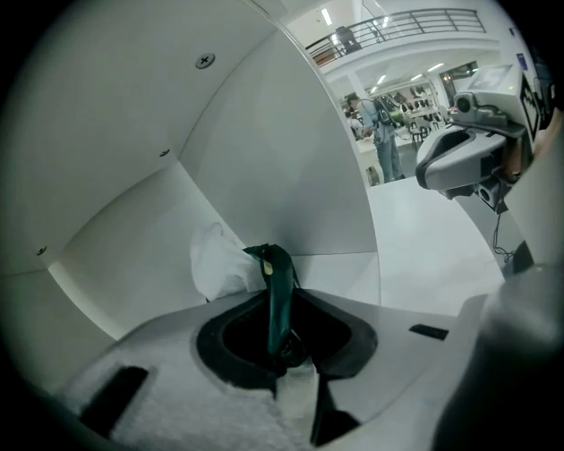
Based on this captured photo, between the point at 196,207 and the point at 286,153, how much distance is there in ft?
0.586

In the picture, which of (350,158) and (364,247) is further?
(364,247)

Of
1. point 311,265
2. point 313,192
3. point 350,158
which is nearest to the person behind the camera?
point 350,158

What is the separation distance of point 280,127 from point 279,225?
0.369ft

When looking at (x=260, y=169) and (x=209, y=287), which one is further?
(x=260, y=169)

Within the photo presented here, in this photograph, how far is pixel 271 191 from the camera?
5.65 inches

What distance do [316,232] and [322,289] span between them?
0.066m

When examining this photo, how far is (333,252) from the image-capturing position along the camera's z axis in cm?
16.5

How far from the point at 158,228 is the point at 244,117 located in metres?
0.189

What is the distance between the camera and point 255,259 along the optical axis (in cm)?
10.9

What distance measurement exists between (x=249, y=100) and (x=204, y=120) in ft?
0.202

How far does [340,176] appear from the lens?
4.08 inches

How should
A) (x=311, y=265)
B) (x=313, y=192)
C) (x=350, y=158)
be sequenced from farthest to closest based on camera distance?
1. (x=311, y=265)
2. (x=313, y=192)
3. (x=350, y=158)

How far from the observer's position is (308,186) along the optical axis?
122mm

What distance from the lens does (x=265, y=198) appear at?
153 mm

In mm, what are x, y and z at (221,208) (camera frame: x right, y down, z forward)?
(-97, -28, 206)

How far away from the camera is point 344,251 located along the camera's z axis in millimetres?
157

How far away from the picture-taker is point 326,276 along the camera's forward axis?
0.494ft

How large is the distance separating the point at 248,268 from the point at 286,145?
10.6 cm

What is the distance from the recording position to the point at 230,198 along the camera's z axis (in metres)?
0.180

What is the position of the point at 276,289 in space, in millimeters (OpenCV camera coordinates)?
(-4, 46, 92)

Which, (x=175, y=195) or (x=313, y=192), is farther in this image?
(x=175, y=195)

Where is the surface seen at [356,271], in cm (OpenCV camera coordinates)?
(8.3, 5.2, 13.6)
